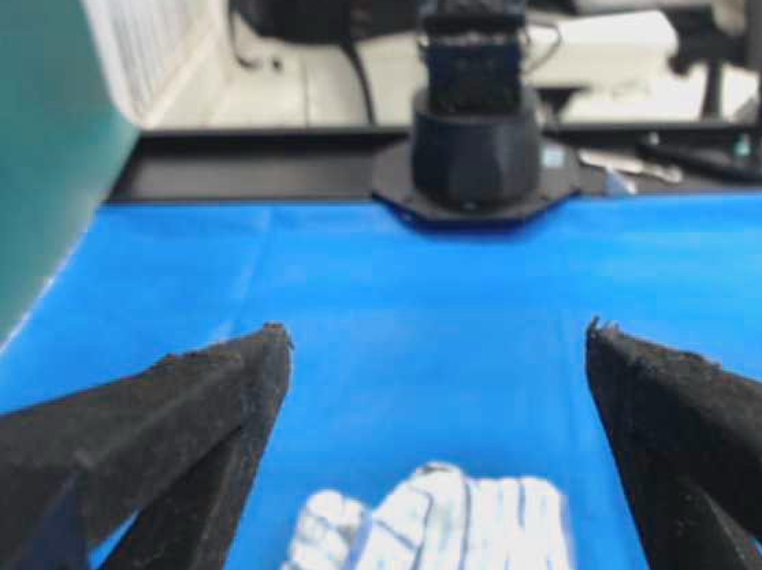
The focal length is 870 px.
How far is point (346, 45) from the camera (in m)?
1.450
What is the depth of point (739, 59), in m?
2.053
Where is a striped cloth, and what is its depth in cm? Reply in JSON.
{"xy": [454, 541], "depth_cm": 45.4}
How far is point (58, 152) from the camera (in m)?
0.802
